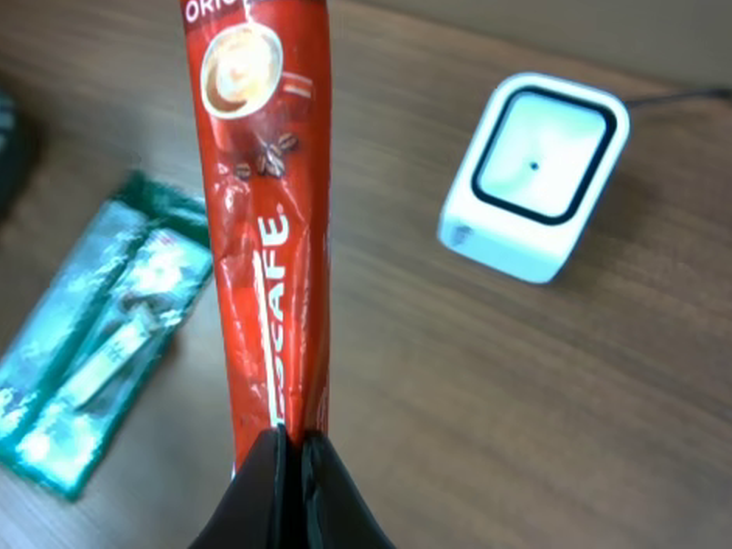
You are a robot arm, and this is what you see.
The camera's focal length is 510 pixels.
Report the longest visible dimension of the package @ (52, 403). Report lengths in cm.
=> Approx. 29.1 cm.
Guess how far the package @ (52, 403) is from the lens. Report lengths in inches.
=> Approx. 17.6 in.
